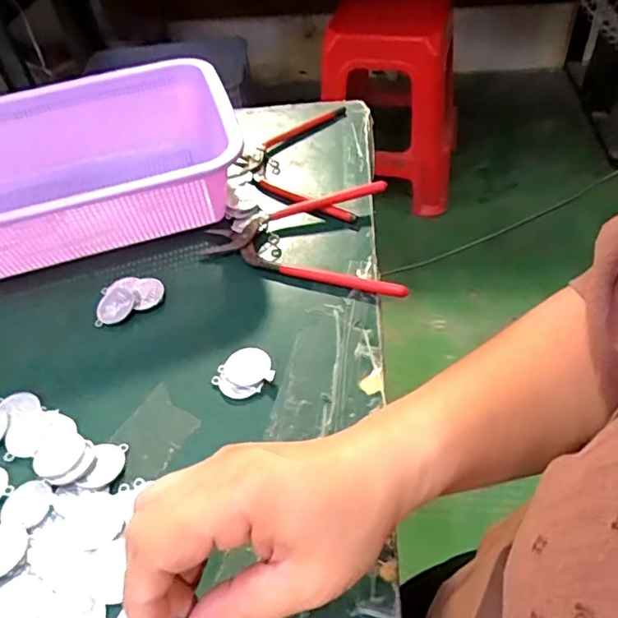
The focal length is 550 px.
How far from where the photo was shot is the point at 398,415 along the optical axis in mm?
256

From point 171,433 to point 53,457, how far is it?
6.9 cm

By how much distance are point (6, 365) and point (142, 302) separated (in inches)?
3.96

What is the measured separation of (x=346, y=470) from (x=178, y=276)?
25.1 centimetres

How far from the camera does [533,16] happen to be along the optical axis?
77.07 inches

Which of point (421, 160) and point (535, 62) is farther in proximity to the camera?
point (535, 62)

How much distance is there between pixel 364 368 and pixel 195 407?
0.111 meters

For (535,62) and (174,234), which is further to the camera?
(535,62)

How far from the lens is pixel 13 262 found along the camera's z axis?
42.6 cm

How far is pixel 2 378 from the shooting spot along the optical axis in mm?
375

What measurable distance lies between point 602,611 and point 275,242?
32.7 centimetres

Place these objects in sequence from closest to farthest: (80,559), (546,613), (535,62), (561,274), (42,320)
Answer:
(546,613) → (80,559) → (42,320) → (561,274) → (535,62)

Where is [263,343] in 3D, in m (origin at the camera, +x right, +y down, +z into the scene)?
(-0.031, 0.023, 0.377)

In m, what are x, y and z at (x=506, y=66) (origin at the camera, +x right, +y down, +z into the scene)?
(0.795, -0.973, 2.218)

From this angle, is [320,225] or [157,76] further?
[157,76]

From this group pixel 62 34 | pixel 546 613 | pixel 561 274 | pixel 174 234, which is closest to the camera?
pixel 546 613

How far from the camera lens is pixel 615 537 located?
0.178 m

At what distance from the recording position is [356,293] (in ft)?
1.309

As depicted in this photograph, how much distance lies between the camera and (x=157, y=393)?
1.175ft

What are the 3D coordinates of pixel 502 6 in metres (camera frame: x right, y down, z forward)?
(0.673, -1.050, 1.918)

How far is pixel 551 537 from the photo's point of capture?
200 mm

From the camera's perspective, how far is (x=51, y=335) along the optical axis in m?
0.398

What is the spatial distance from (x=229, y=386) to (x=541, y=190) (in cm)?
153.5
